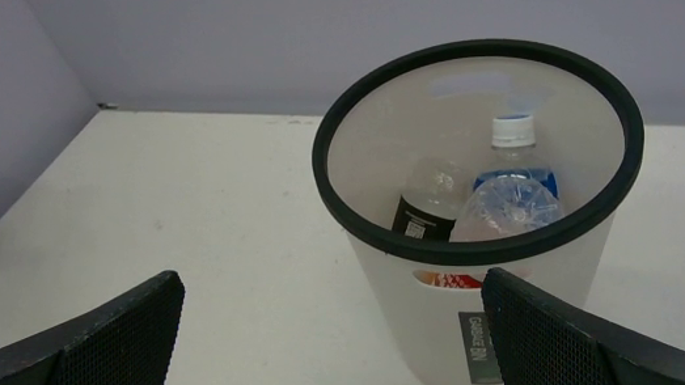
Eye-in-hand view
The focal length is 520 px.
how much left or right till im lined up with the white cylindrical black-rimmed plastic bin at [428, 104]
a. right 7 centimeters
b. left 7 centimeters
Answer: a. right 7 centimeters
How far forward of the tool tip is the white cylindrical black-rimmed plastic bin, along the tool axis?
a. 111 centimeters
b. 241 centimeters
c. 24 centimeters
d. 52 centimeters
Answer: c. 24 centimeters
